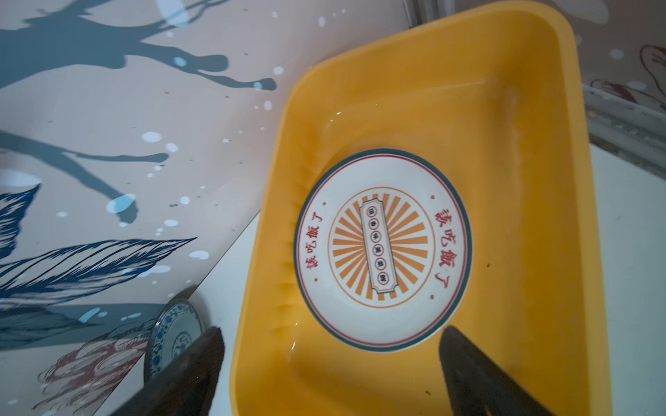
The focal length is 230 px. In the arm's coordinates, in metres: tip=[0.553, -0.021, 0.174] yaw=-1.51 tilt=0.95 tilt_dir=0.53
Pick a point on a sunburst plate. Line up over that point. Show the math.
Sunburst plate: at (381, 248)
Spot straight below the gripper: (411, 315)
Gap right in the image ≈ -0.022 m
Gap up in the image ≈ 0.055 m
Image right, in the arm's axes = (cos(yaw), sin(yaw)) = (cos(-1.51), sin(-1.51)) = (0.061, -0.998)
Image up, in the arm's axes = (-sin(yaw), cos(yaw)) = (0.998, 0.061)
Move = gap right × image right + gap up × image up = -0.022 × (0.061, -0.998) + 0.055 × (0.998, 0.061) = (0.054, 0.025) m
New position = tip + move = (0.553, -0.021) + (0.054, 0.025) = (0.607, 0.004) m
Length of the move = √(0.054² + 0.025²) = 0.060 m
Already lined up (within 0.02 m)? 0.060 ≥ 0.02, so no
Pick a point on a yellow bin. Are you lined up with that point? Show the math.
Yellow bin: at (522, 144)
Spot straight below the gripper: (411, 315)
Gap right in the image ≈ 0.105 m
Gap up in the image ≈ 0.128 m
Image right, in the arm's axes = (cos(yaw), sin(yaw)) = (cos(-1.51), sin(-1.51)) = (0.061, -0.998)
Image up, in the arm's axes = (-sin(yaw), cos(yaw)) = (0.998, 0.061)
Move = gap right × image right + gap up × image up = 0.105 × (0.061, -0.998) + 0.128 × (0.998, 0.061) = (0.134, -0.097) m
New position = tip + move = (0.553, -0.021) + (0.134, -0.097) = (0.687, -0.118) m
Length of the move = √(0.134² + (-0.097)²) = 0.165 m
Lined up (within 0.02 m)? 0.165 ≥ 0.02, so no
